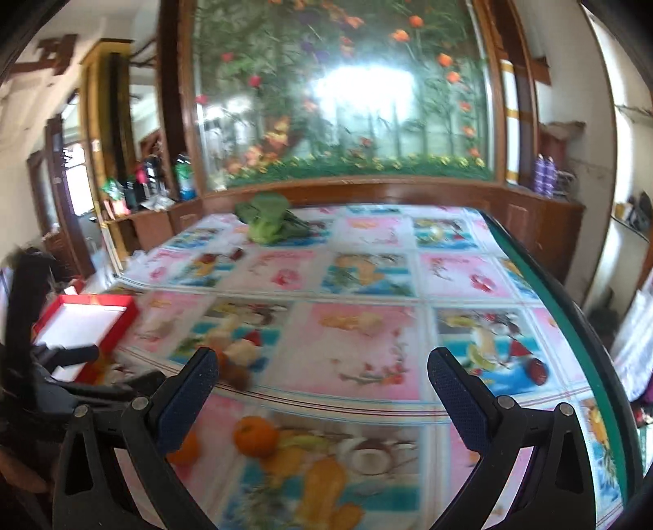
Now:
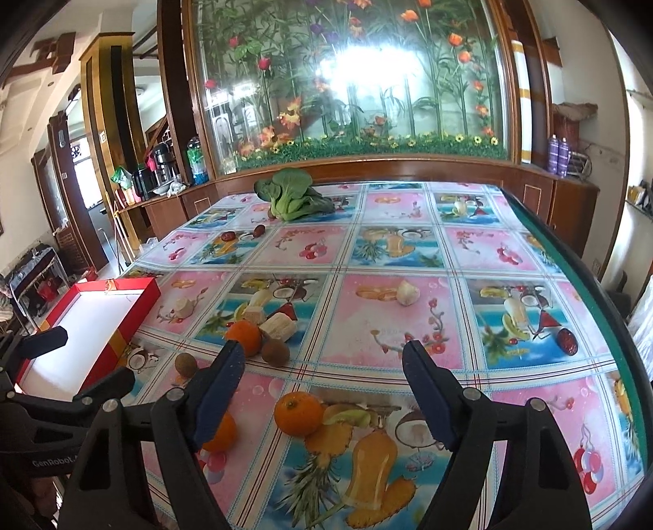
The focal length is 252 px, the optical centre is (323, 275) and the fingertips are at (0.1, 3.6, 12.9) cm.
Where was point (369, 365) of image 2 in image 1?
[327, 394]
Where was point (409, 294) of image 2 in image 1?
[373, 324]
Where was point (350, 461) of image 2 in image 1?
[301, 483]
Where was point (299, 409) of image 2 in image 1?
[252, 433]
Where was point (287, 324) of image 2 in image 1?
[251, 350]
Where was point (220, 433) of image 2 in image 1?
[184, 447]
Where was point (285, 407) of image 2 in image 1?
[240, 430]
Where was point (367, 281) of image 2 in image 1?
[333, 310]
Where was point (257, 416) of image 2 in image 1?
[219, 435]
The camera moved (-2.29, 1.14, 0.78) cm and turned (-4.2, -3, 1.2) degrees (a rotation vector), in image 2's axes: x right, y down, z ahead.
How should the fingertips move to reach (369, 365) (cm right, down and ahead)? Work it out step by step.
In image 1: (327, 394)
Lens distortion: too large to triangulate
Depth ~ 19.5 cm
Right of the camera ~ 3.8 cm
Down from the camera ~ 7.4 cm
Offset = (right, down, depth) - fingertips = (3.8, 7.4, 19.5) - (0.1, 3.6, 12.9) = (3.7, 3.8, 6.6) cm
Would the fingertips close on that exact spot? no
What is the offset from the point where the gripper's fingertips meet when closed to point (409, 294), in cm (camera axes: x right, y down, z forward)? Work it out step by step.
In image 1: (373, 324)
Lens distortion: too large to triangulate
Depth ~ 24.9 cm
Right of the camera ~ 8.8 cm
Down from the camera ~ 2.0 cm
Offset = (right, down, depth) - fingertips = (8.8, 2.0, 24.9) - (0.1, 3.6, 12.9) = (8.7, -1.6, 12.0) cm
Would the fingertips close on that exact spot? no
